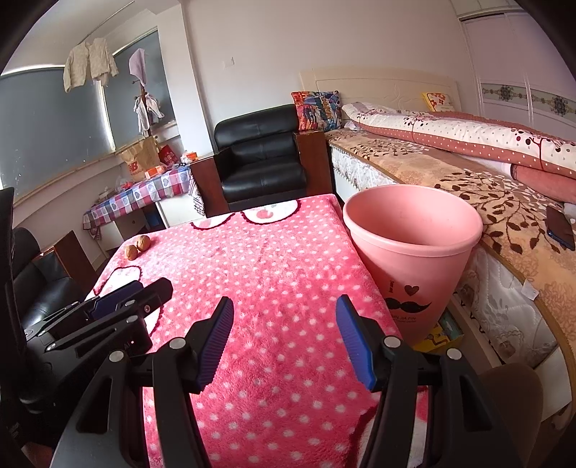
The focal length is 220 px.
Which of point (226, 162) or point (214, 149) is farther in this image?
point (214, 149)

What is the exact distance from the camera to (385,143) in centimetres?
85.2

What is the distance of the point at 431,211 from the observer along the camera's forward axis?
1.165ft

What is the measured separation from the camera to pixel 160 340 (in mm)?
214

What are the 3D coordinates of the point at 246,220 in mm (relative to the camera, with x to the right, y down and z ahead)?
(-80, -48, 432)

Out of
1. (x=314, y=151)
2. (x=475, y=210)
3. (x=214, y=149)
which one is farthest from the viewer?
(x=214, y=149)

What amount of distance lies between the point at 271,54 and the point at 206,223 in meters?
1.96

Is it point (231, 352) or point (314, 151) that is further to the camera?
point (314, 151)

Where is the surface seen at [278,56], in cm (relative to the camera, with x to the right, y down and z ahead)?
(-7.2, -169.6, 146.4)

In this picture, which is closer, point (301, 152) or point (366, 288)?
point (366, 288)

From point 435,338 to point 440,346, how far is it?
0.02 metres

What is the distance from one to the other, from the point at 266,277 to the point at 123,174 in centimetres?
250.7

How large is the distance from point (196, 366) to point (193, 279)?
26.6cm

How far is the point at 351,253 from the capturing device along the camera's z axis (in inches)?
10.73

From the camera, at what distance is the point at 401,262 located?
0.24 metres

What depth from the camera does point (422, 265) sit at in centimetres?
22.2

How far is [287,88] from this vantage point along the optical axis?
1.64 m

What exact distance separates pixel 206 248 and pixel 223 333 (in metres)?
0.30

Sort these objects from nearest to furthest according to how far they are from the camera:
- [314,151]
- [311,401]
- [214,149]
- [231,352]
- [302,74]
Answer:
[311,401], [231,352], [314,151], [302,74], [214,149]

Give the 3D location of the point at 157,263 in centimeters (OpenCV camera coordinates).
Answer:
(-24.2, 3.6, 36.7)

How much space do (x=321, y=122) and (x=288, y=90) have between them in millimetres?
495

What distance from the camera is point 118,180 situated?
1.64 m

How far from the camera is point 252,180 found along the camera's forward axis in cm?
138.8
